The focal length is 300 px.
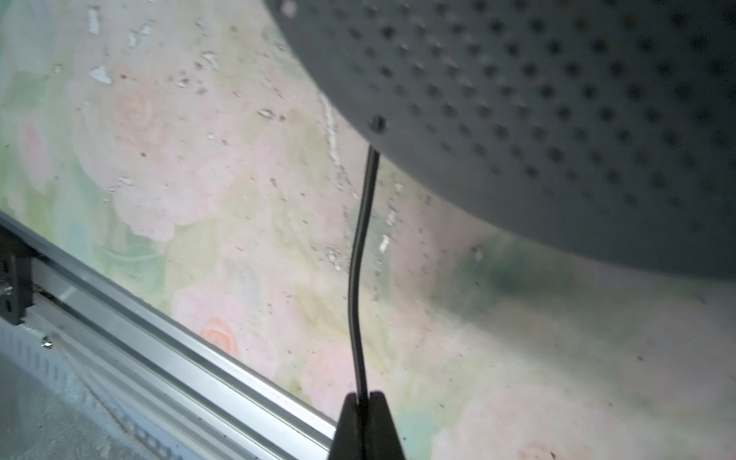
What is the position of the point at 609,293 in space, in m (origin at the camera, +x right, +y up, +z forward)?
(0.095, -0.023, 0.119)

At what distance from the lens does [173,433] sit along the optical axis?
21.7cm

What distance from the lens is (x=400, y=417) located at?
0.160 m

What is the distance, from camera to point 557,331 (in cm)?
12.7

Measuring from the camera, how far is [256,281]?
16.8cm

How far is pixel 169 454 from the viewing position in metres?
0.224

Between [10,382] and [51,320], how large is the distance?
0.119 m

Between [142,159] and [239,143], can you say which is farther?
[142,159]

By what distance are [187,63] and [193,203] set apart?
67 mm

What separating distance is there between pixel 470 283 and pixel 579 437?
0.083 metres

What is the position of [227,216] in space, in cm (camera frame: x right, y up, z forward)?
(-7.8, 0.6, 16.4)

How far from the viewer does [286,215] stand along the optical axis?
6.01 inches

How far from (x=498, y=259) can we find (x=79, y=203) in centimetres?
26.0

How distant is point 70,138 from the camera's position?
0.185 metres

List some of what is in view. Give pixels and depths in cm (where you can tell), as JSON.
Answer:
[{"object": "cable", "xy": [359, 254]}, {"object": "aluminium rail", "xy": [187, 341], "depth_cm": 19.5}, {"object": "grey perforated spool", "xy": [573, 98]}]

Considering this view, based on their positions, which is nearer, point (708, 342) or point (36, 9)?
point (708, 342)

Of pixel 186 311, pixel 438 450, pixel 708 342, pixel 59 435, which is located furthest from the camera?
pixel 59 435

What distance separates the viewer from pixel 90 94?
0.173 meters
